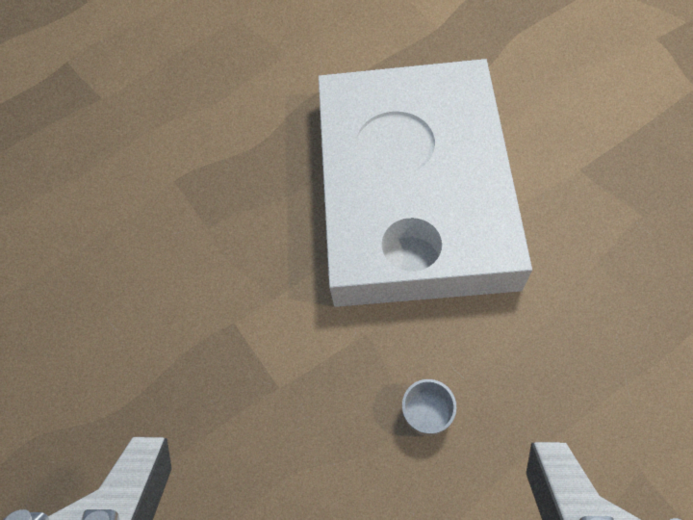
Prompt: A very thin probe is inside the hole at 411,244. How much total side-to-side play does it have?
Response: around 37 mm

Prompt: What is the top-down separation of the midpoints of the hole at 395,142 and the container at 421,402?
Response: around 174 mm

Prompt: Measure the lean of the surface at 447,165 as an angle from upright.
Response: around 90°

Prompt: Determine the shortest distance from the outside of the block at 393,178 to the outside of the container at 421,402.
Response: around 57 mm

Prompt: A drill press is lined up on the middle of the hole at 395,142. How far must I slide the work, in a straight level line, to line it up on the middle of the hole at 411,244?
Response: around 78 mm

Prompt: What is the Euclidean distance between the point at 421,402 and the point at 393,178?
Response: around 143 mm

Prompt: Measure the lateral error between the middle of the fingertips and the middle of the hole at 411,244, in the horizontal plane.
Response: around 152 mm

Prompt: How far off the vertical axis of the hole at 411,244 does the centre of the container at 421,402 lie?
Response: around 97 mm

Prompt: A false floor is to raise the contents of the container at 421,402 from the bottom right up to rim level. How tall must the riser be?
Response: around 17 mm

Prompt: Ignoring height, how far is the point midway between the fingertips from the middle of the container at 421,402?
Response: around 62 mm

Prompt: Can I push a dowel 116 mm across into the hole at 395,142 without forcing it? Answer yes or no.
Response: no

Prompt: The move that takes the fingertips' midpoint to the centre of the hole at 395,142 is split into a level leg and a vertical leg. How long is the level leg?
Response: around 228 mm

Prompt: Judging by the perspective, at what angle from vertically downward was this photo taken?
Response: around 26°

